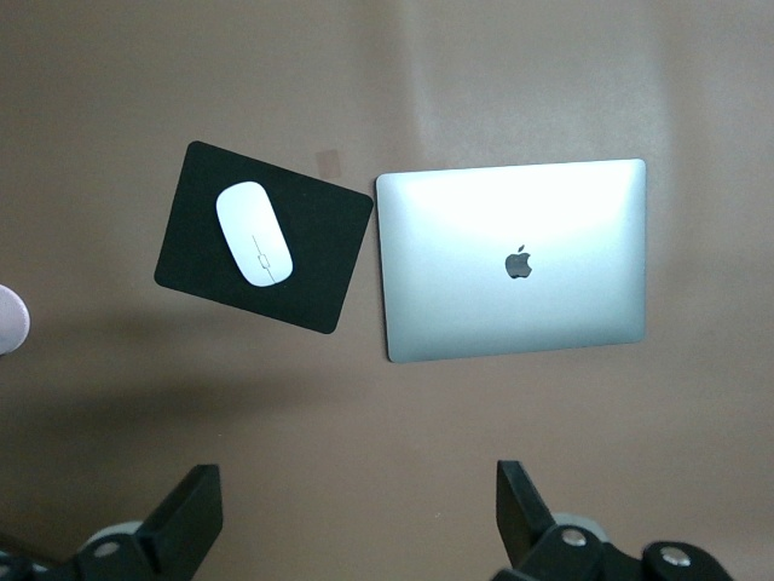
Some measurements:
Query: TCP to the small apple logo, side/vertical/depth components?
Result: 15.1 cm right, 6.2 cm up and 37.0 cm forward
